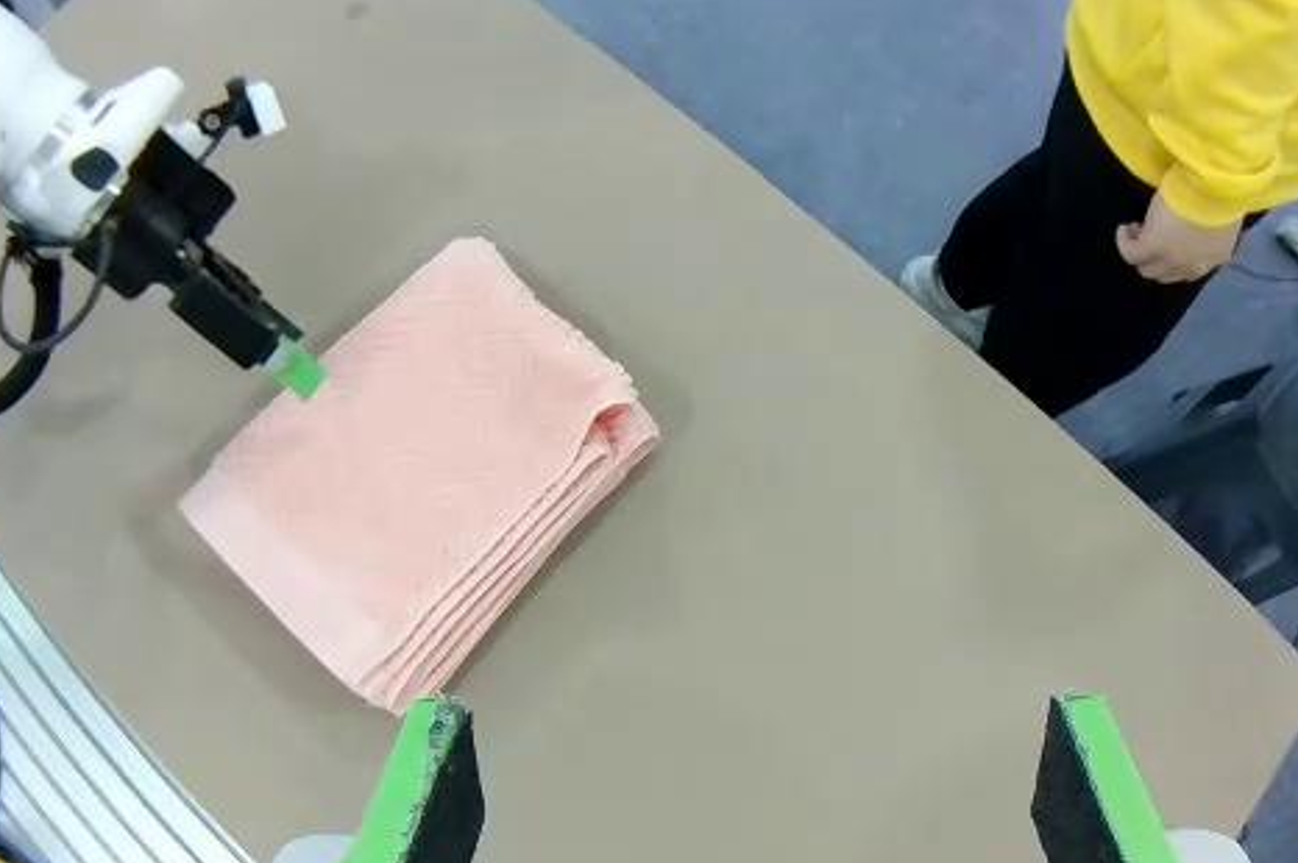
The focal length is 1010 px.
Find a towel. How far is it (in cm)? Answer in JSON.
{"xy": [427, 505], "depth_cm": 59.7}
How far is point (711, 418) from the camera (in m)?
0.683
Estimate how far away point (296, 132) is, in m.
0.707
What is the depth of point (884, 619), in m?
0.662
